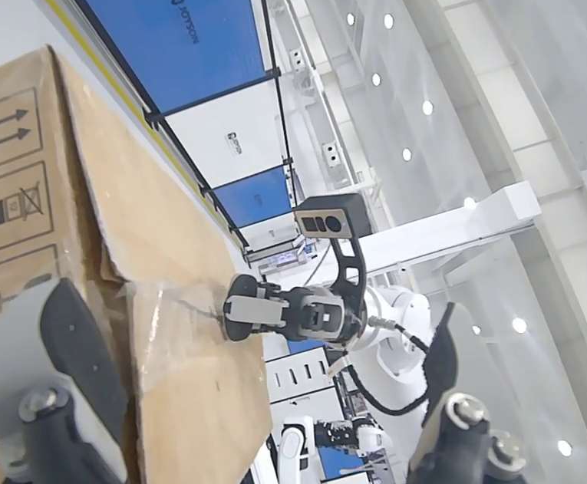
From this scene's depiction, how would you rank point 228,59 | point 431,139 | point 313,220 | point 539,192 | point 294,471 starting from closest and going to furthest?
point 313,220
point 294,471
point 228,59
point 539,192
point 431,139

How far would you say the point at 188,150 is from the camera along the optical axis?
3500 mm

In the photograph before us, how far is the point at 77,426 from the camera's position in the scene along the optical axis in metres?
0.066

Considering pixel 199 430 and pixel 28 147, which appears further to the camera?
pixel 199 430

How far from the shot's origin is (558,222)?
17.304 feet

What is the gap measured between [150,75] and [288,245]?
406.3 centimetres

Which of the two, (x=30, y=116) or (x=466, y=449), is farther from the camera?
(x=30, y=116)

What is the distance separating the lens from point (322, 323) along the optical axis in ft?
1.110

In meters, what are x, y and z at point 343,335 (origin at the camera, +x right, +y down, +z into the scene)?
(0.051, 0.096, 0.371)

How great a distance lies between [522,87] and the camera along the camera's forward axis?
230.02 inches

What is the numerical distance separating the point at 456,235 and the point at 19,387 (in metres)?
6.017

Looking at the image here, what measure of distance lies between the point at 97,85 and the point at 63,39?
1.029ft

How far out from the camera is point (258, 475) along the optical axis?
6.109 feet

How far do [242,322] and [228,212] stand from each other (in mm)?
4597

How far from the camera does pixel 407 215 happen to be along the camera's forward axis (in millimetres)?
7528

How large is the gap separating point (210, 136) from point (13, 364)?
11.698 ft

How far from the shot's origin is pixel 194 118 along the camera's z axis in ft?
10.372

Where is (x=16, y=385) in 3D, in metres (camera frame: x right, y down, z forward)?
(-0.057, 0.029, 0.066)

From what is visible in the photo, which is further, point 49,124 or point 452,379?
point 49,124

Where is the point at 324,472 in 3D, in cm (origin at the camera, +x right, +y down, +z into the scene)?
(53.7, 384.9, 571.6)

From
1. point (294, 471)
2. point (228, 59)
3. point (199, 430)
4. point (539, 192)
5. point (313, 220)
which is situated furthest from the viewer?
point (539, 192)

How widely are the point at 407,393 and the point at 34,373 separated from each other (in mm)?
419

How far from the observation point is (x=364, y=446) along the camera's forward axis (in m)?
2.000
